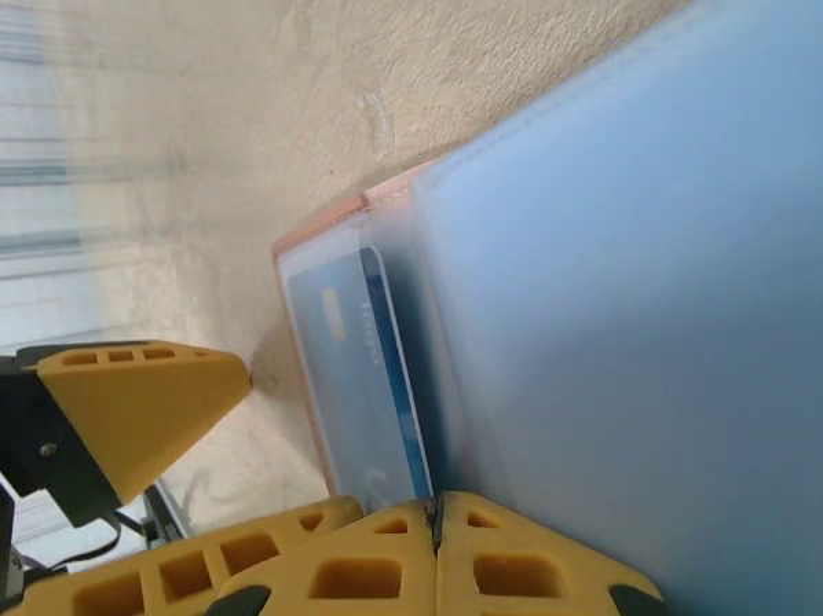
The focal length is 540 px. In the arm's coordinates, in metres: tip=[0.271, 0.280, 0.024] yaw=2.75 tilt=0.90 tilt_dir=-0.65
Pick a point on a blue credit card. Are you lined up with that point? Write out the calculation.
Blue credit card: at (337, 299)
Spot straight below the gripper: (477, 504)
Offset right in the picture ~ -0.037 m
Offset up in the picture ~ 0.034 m
Picture right, in the arm's axes = (cos(yaw), sin(yaw)) = (cos(2.75), sin(2.75)) = (-0.924, 0.382)
Picture up, in the arm's axes = (-sin(yaw), cos(yaw)) = (-0.382, -0.924)
Move = offset right * picture right + offset up * picture up = -0.037 * (-0.924, 0.382) + 0.034 * (-0.382, -0.924) = (0.021, -0.046) m
Target = tip + move = (0.271, 0.280) + (0.021, -0.046) = (0.292, 0.234) m
Distance to move = sqrt(0.021**2 + (-0.046)**2) = 0.051 m
Lined up (within 0.02 m)? 0.051 >= 0.02, so no
